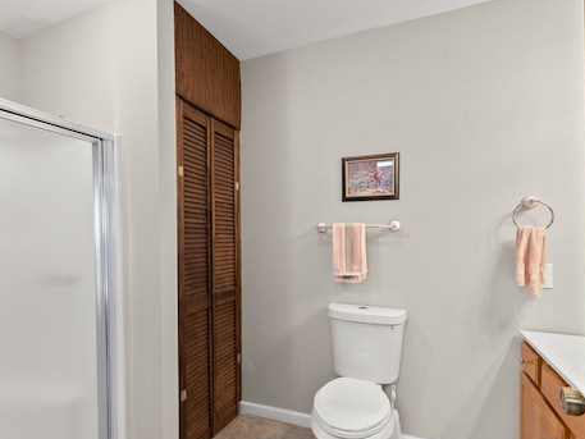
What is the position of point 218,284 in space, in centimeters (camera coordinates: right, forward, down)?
(-46, 216, 40)

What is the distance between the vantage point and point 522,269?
1.72 metres

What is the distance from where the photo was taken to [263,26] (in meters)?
2.08

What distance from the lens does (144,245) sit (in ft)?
5.58

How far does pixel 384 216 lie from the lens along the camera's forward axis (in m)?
2.06

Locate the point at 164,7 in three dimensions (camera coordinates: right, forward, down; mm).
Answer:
(-634, 1751, -1044)

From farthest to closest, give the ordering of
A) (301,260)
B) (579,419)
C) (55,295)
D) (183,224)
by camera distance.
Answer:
(301,260), (183,224), (55,295), (579,419)

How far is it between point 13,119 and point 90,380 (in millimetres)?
1196

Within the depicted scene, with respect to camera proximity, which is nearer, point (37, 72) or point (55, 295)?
point (55, 295)

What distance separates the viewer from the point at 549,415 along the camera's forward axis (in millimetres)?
1397

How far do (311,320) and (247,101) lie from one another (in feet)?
4.93

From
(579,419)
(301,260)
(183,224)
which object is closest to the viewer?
(579,419)

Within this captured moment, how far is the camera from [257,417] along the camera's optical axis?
2313 mm

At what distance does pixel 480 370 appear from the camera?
188cm

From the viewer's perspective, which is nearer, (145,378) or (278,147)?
(145,378)

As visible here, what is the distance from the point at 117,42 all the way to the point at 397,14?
1498 millimetres

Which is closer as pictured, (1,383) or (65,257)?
(1,383)

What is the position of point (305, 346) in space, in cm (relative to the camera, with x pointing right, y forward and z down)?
(8, 223, 80)

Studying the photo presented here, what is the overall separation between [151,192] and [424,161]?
145cm

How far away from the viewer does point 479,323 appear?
6.18 ft

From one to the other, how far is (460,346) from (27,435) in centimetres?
204

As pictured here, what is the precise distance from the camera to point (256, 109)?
7.82 feet

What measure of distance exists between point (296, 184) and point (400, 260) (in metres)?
0.77
